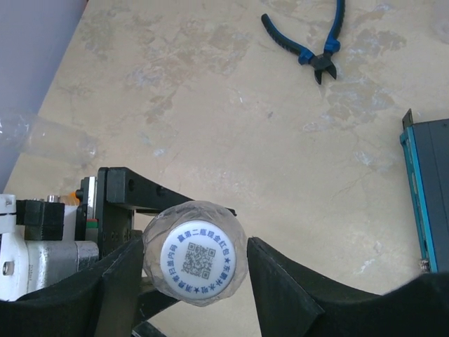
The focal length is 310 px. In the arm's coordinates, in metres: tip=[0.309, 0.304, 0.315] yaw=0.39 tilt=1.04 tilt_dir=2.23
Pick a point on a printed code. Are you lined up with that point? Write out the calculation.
Printed code: at (197, 266)
Going straight down, the gripper lands at: (194, 247)
Gap right in the image: about 0.014 m
Gap up in the image: about -0.007 m
Image right, in the arm's axes = (cos(yaw), sin(yaw)) = (cos(0.39), sin(0.39)) = (0.925, 0.380)
Image up, in the arm's axes = (-sin(yaw), cos(yaw)) = (-0.380, 0.925)
Move = gap right * image right + gap up * image up = 0.014 * (0.925, 0.380) + (-0.007) * (-0.380, 0.925) = (0.016, -0.001) m
New position = tip + move = (0.309, 0.304) + (0.016, -0.001) = (0.325, 0.303) m
Length of the move = sqrt(0.016^2 + (-0.001)^2) = 0.016 m
Lined up (within 0.02 m)? 0.016 < 0.02, so yes
